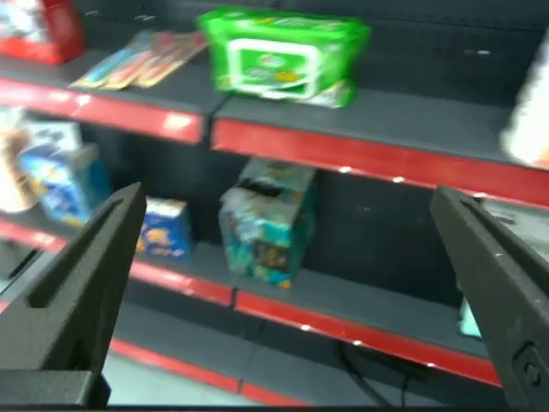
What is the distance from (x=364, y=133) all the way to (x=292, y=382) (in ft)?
2.48

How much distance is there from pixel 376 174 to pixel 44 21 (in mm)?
548

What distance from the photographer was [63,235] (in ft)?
2.76

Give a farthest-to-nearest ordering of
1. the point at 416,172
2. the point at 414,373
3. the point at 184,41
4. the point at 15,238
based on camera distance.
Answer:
the point at 414,373 → the point at 15,238 → the point at 184,41 → the point at 416,172

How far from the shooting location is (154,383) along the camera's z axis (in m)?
1.05

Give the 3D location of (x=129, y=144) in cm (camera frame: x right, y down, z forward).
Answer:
(-37.0, -15.6, 95.1)

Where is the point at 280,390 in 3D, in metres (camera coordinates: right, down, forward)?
(0.015, 0.478, 0.965)

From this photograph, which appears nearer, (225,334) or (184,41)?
(184,41)

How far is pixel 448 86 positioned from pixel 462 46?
112mm

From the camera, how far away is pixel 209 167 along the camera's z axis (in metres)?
0.92

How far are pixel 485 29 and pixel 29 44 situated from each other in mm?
732

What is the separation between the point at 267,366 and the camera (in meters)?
1.00

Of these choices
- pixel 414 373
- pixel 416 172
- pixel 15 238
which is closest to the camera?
pixel 416 172

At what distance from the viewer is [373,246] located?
2.831 ft

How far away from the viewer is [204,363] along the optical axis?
998mm

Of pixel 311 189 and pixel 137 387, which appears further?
pixel 137 387

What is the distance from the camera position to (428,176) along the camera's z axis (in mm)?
455

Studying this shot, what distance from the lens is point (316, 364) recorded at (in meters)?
1.02

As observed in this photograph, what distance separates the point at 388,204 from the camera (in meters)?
0.87

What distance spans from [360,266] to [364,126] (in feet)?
1.38

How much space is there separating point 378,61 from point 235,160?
1.267 feet

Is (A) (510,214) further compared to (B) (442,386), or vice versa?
(B) (442,386)

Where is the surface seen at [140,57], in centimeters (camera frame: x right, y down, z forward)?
(-22.0, -24.2, 61.2)
